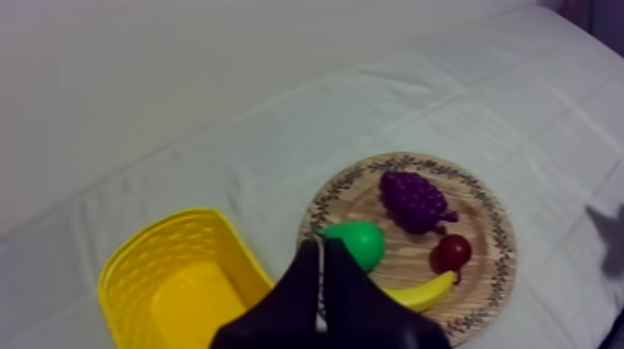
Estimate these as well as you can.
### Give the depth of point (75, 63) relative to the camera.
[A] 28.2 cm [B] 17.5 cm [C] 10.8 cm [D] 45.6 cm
D

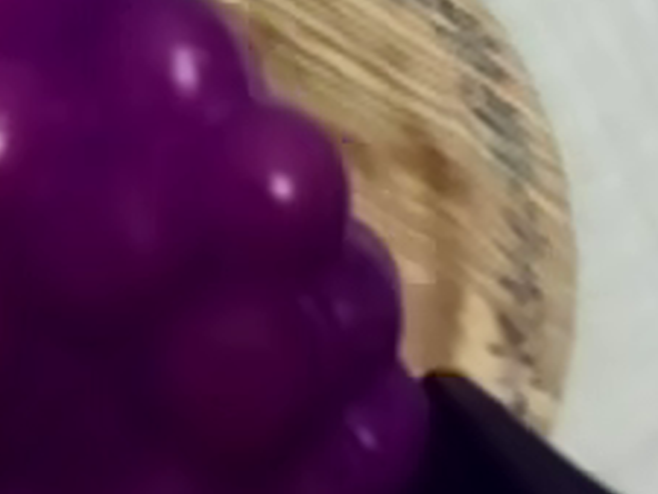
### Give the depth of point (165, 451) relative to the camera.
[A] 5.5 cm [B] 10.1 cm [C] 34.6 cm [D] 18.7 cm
B

